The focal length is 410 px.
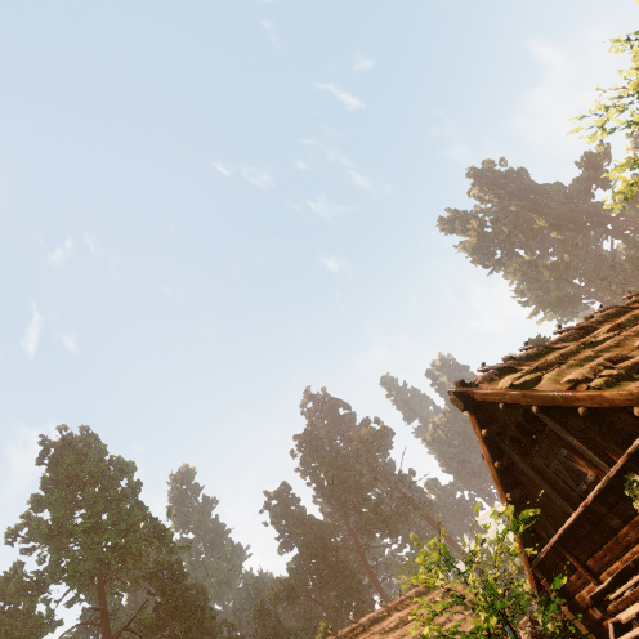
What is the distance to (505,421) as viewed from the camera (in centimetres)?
1216

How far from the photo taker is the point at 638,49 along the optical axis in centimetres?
2163

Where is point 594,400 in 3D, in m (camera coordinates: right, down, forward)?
(5.74, 1.71, 8.82)

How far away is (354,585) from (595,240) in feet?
237

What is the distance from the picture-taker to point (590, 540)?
10.4m

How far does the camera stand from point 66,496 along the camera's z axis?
5203cm

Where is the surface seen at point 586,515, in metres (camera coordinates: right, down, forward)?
(6.54, 4.86, 10.24)

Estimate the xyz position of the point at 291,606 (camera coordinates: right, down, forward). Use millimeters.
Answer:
(-4164, 41719, 58233)

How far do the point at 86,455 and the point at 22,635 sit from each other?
21527 mm

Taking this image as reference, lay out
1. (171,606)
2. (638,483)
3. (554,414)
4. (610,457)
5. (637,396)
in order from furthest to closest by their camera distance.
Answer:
1. (171,606)
2. (554,414)
3. (610,457)
4. (638,483)
5. (637,396)

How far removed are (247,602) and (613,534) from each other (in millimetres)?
83044

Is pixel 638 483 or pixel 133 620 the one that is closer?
pixel 638 483

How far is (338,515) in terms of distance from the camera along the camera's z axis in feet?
225

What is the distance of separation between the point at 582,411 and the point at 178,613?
54.6 m

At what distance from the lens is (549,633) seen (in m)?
12.5

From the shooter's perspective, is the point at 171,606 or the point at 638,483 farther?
the point at 171,606

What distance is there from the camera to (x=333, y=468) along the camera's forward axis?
68.6 meters

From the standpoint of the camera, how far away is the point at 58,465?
185 ft

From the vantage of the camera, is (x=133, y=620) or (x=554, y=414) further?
(x=133, y=620)

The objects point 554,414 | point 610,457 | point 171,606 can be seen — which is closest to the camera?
point 610,457

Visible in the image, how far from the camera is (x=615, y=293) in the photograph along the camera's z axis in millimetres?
71637

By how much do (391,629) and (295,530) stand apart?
138ft

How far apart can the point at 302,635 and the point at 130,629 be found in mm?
22310
